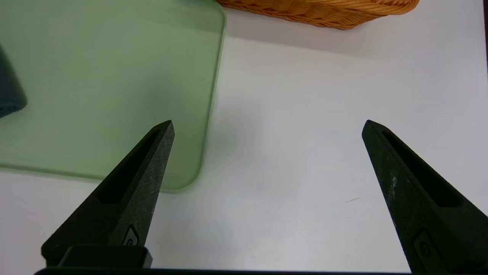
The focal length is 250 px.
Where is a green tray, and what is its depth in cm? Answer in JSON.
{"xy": [114, 96], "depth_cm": 31.9}
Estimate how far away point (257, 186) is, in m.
0.312
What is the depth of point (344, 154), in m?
0.330
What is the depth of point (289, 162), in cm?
32.2
